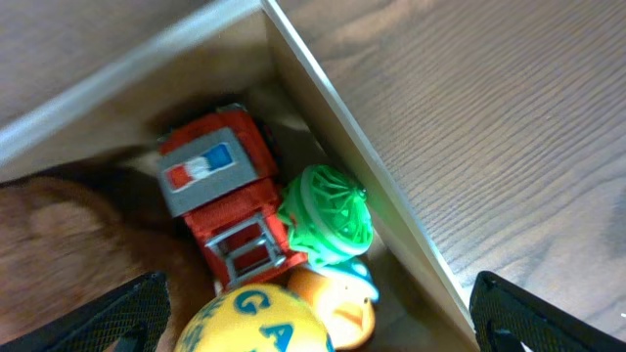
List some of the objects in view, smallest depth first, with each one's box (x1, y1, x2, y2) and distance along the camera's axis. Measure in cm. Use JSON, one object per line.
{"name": "brown plush toy", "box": [0, 178, 214, 351], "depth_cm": 11.4}
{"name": "yellow toy", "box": [175, 284, 334, 352], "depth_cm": 11.4}
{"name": "red toy truck", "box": [159, 106, 307, 289], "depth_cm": 13.9}
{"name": "green plastic toy", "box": [279, 165, 373, 266], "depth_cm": 14.3}
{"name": "yellow toy", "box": [288, 258, 379, 349], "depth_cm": 16.0}

